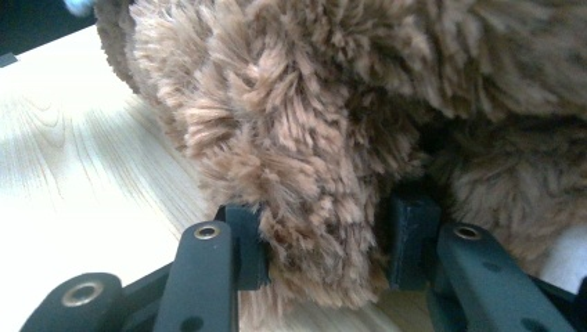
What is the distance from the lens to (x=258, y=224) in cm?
7.6

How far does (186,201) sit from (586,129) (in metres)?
0.162

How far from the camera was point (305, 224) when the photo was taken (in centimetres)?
7.4

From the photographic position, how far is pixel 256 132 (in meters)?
0.075

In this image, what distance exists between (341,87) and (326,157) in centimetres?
1.6

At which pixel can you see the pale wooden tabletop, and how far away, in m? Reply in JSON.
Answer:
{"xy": [75, 172], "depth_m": 0.203}

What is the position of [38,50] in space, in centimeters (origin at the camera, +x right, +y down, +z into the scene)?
(-35.0, -15.8, 41.1)

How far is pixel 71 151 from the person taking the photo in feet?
0.728

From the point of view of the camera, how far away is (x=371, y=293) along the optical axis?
80 millimetres

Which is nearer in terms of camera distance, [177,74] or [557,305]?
[557,305]

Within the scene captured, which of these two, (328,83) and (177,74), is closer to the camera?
(328,83)

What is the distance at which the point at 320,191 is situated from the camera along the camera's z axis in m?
0.072

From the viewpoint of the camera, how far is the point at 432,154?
7.8 cm

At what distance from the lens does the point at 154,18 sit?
0.092 metres

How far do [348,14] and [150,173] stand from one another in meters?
0.166

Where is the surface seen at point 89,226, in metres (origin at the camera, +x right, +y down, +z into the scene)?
(-0.114, 0.034, 0.167)

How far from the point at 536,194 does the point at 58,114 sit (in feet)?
1.103

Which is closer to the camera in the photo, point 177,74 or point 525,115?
point 525,115
